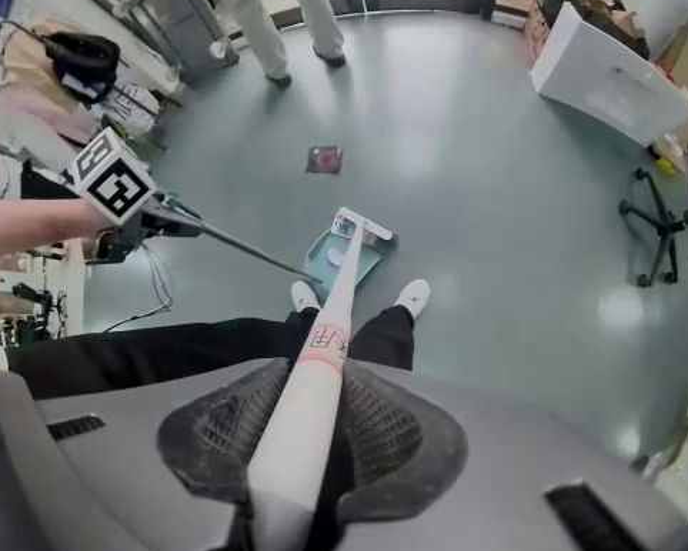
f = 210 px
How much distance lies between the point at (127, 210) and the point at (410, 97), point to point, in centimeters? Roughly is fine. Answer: 125 cm.
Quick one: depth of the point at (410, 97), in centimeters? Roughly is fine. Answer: 89 cm.
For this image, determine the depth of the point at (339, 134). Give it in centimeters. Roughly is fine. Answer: 95 cm.
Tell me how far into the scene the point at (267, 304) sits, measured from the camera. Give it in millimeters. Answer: 982 mm.
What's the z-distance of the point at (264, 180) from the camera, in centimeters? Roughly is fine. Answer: 100 cm.
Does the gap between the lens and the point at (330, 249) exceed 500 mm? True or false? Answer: True.
